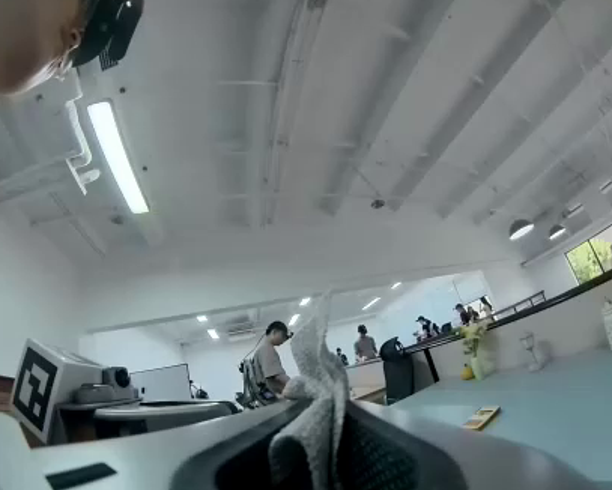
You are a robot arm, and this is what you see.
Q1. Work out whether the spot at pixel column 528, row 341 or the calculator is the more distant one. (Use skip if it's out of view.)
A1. the spot at pixel column 528, row 341

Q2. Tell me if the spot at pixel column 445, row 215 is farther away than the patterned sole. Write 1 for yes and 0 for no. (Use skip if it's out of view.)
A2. skip

